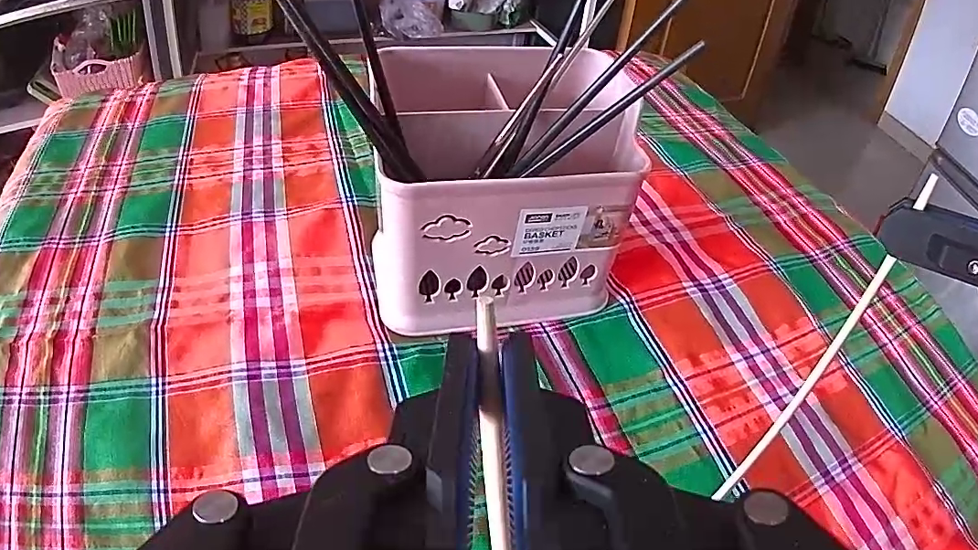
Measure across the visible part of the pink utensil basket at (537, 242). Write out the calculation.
Physical size ~ 14.0 cm
Opposite edges: (378, 189), (637, 194)
Size in the image = sqrt((637 - 378)**2 + (194 - 189)**2) = 259 px
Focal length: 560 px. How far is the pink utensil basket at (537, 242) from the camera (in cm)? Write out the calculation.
Distance = focal length * physical size / size in the image = 560 * 14.0 / 259 = 30.3 cm
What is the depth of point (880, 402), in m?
0.306
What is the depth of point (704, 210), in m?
0.460
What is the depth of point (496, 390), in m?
0.110
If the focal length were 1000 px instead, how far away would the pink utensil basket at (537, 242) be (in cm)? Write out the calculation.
Distance = focal length * physical size / size in the image = 1000 * 14.0 / 259 = 54.1 cm
